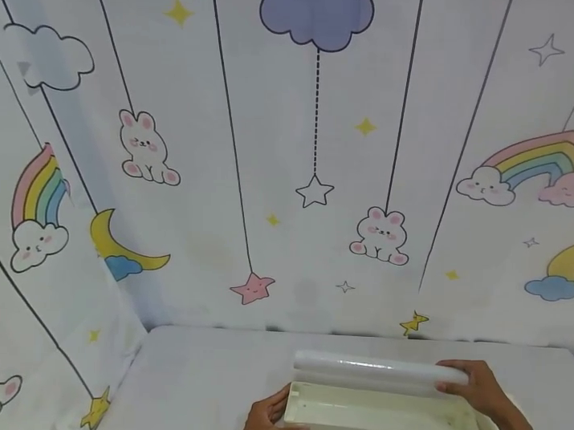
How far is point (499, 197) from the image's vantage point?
0.608 metres

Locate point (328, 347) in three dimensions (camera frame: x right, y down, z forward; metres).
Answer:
(0.100, 0.356, 0.888)

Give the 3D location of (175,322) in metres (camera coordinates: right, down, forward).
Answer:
(-0.266, 0.286, 0.907)

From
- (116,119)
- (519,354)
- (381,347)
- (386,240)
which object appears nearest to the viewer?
(116,119)

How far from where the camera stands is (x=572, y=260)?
2.244ft

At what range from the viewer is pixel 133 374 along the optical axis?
31.91 inches

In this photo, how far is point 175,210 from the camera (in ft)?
2.391

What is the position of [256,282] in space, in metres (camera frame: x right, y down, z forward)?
(-0.065, 0.163, 0.813)

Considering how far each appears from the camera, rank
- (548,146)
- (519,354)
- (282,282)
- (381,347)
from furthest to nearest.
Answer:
(519,354)
(381,347)
(282,282)
(548,146)

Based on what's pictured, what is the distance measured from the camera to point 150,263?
2.686ft

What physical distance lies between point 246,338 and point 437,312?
17.97 inches

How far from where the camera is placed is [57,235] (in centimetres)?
54.4

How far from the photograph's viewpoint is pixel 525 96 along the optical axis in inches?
20.13

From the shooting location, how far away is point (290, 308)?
872 mm

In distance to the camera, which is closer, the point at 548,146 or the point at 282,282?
the point at 548,146

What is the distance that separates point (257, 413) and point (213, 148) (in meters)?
0.524

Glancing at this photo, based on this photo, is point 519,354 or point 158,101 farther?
point 519,354

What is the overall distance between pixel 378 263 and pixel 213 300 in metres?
0.377

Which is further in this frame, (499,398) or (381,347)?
(381,347)

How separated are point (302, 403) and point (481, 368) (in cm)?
35.2

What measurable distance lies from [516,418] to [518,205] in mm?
381

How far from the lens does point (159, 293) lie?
863mm

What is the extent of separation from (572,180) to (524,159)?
0.342 feet
